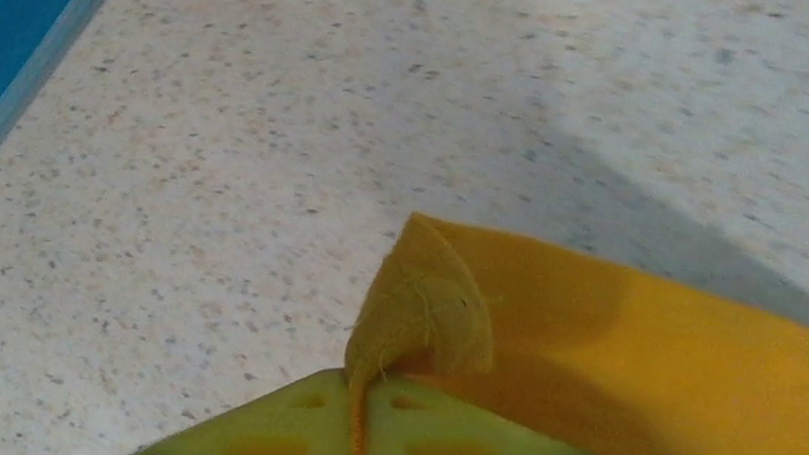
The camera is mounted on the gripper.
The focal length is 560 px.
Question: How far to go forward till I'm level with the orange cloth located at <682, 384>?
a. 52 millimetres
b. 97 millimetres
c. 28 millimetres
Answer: a. 52 millimetres

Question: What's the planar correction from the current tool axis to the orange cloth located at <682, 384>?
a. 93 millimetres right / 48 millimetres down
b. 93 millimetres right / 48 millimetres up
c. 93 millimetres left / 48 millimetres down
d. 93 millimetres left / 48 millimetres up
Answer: a. 93 millimetres right / 48 millimetres down

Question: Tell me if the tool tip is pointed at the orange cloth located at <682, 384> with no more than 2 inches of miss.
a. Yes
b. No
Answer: b. No

